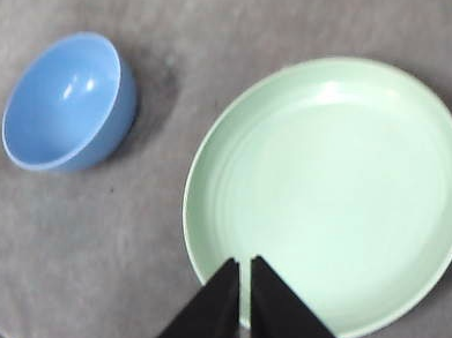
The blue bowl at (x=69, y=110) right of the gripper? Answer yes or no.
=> no
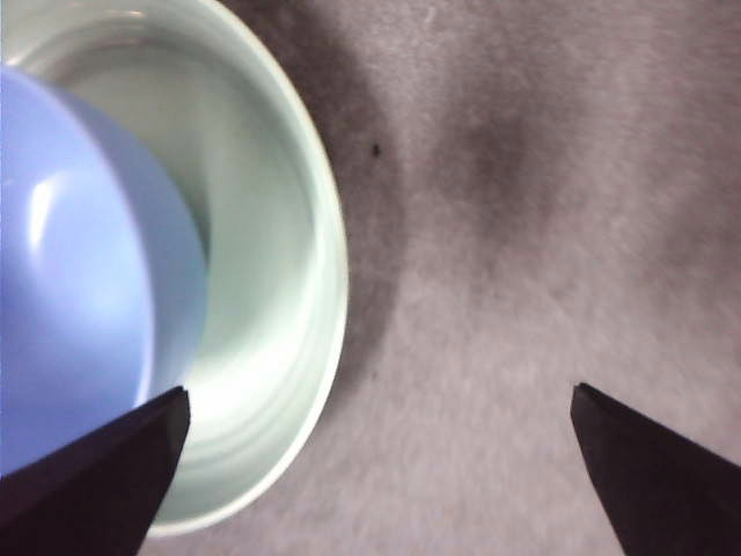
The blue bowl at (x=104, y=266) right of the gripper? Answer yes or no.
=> no
